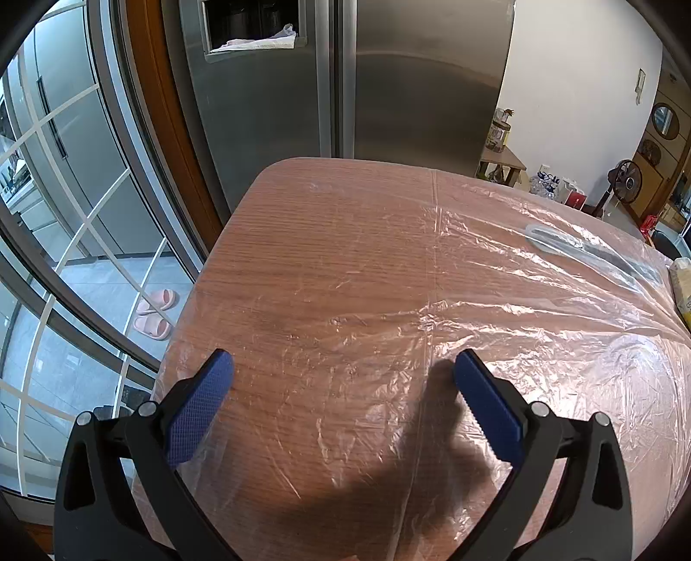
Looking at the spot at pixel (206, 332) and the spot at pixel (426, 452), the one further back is the spot at pixel (206, 332).
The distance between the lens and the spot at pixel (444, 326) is 12.4 cm.
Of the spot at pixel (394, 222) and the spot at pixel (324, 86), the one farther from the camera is the spot at pixel (324, 86).
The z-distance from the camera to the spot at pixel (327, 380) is 10.9 cm.
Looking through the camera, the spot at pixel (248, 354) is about 11.5 cm away.
